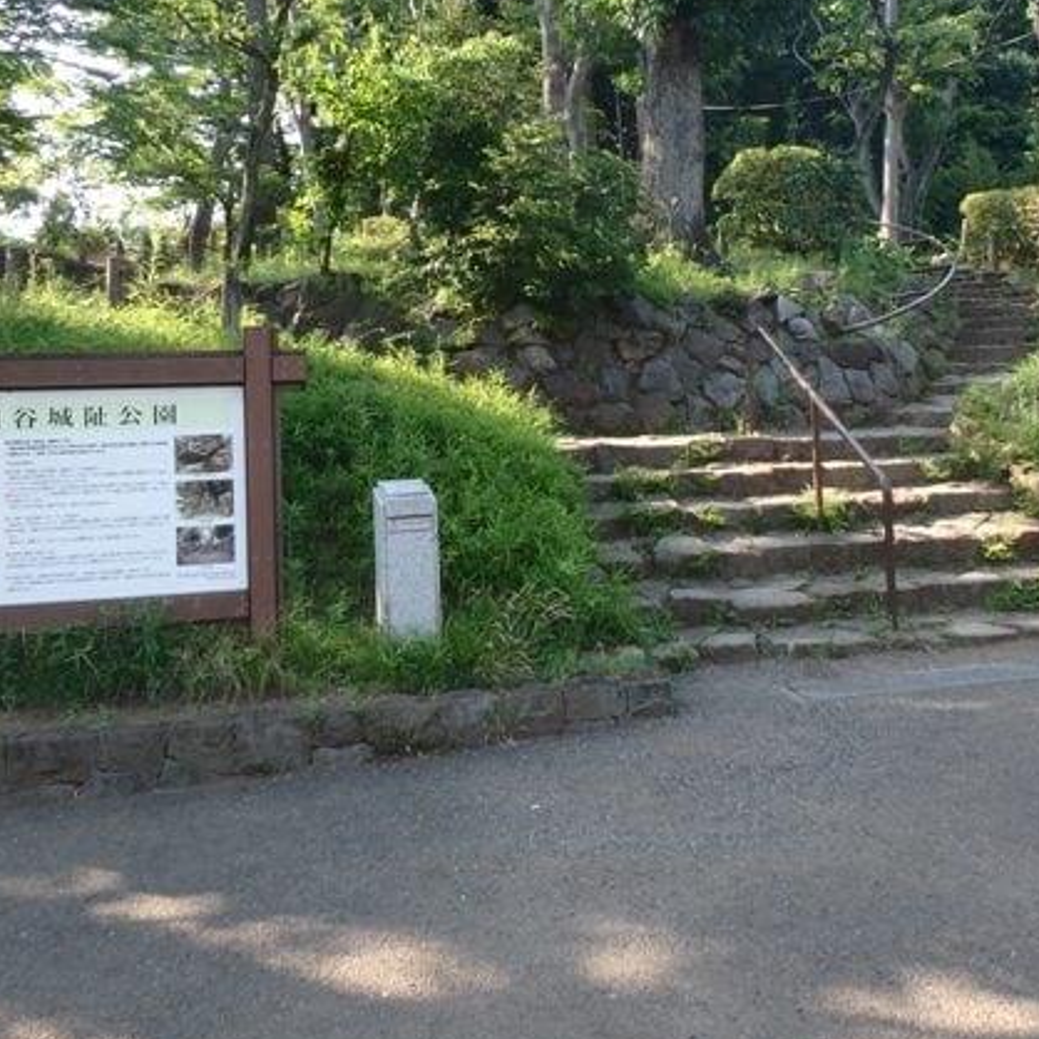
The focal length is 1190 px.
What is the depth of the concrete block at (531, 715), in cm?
517.6
